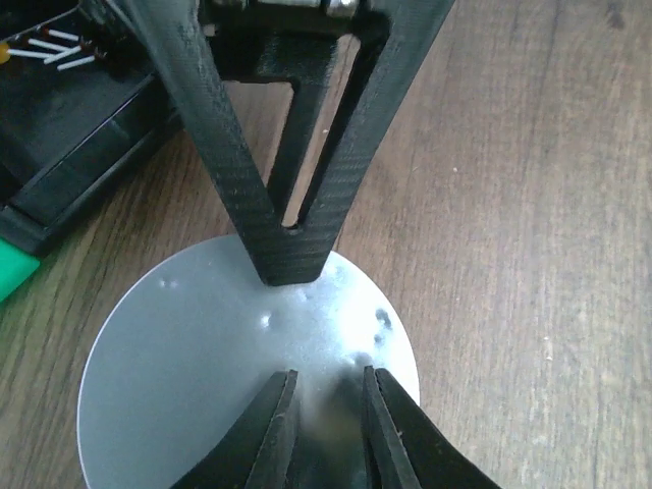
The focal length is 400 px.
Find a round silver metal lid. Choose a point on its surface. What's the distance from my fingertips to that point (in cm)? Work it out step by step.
Where the fingertips would meet: at (332, 393), depth ≈ 9.5 cm
Round silver metal lid: at (196, 338), depth ≈ 10.2 cm
Forward = object depth − fingertip depth = 10.2 − 9.5 = 0.7 cm
Right of the fingertips ≈ -3.5 cm
Down from the fingertips ≈ -1.1 cm
Total distance = √(forward² + right² + down²) = √(0.7² + (-3.5)² + (-1.1)²) = 3.7 cm
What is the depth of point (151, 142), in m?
0.205
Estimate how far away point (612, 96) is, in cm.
22.1
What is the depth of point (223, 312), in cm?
10.4
